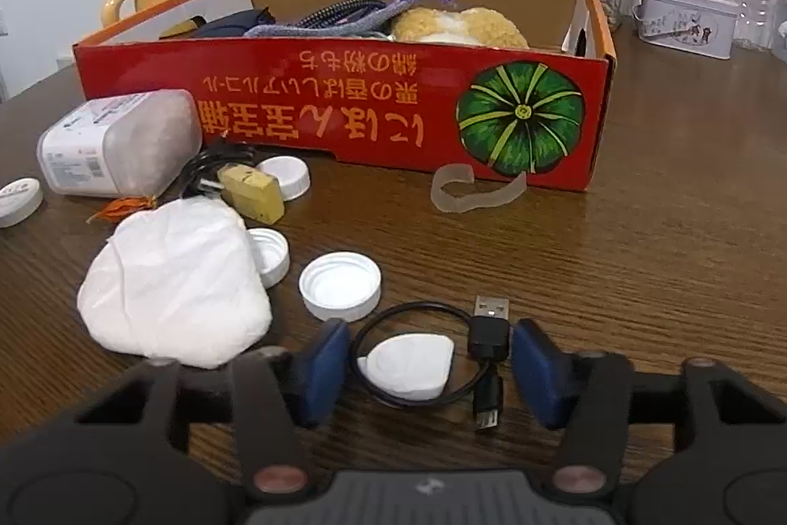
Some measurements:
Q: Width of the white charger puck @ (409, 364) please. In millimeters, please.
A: Something like 29 millimeters.
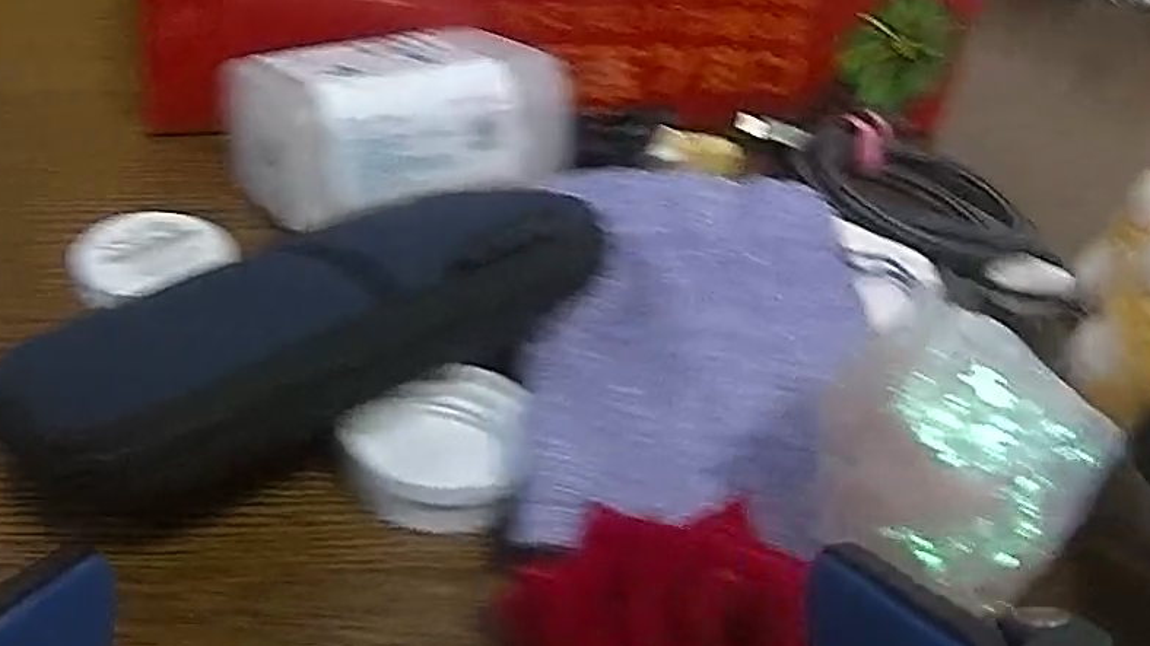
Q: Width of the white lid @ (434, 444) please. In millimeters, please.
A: Something like 37 millimeters.
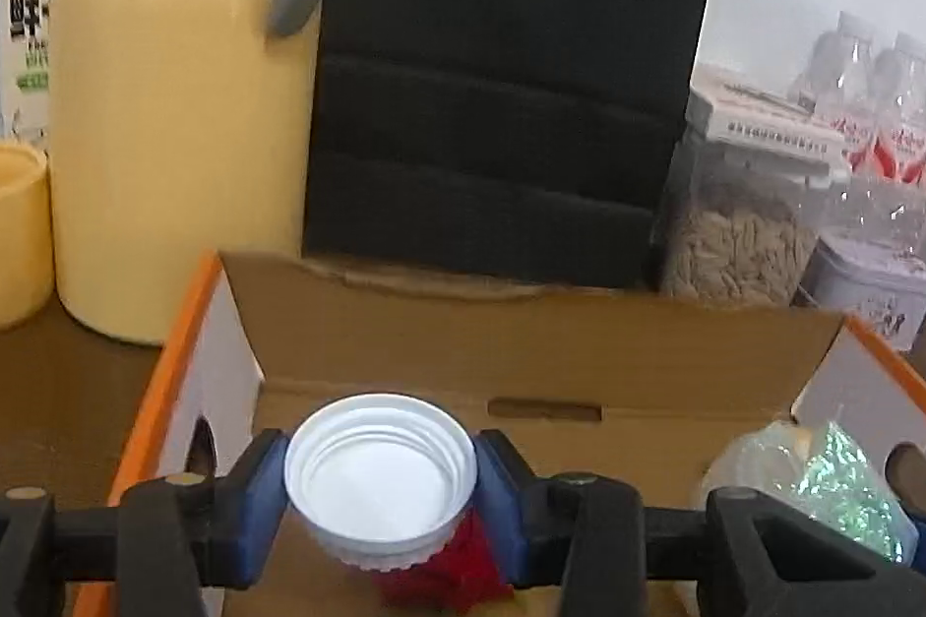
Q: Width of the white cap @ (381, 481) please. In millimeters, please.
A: Something like 35 millimeters.
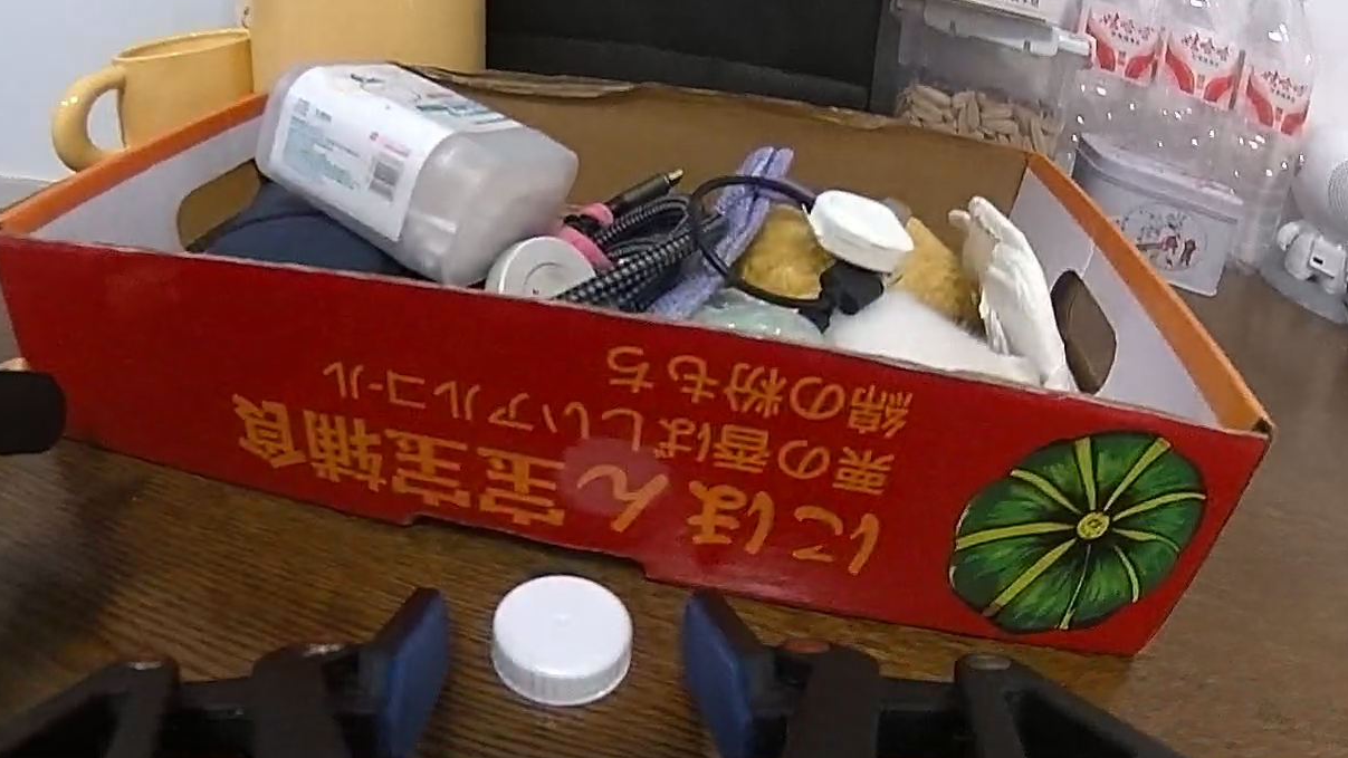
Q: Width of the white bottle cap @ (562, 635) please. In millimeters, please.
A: Something like 29 millimeters.
